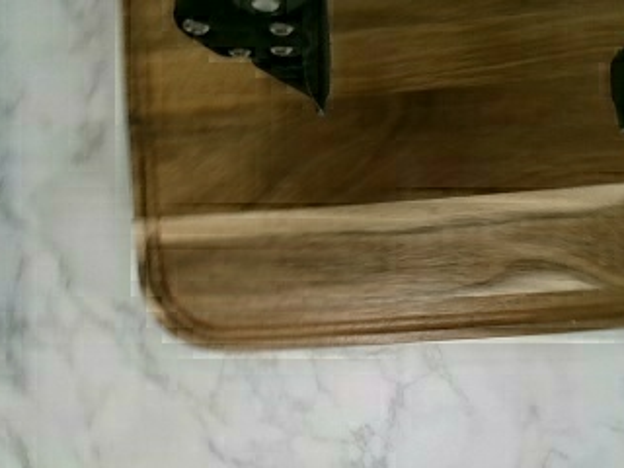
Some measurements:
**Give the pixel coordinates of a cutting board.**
x=433, y=254

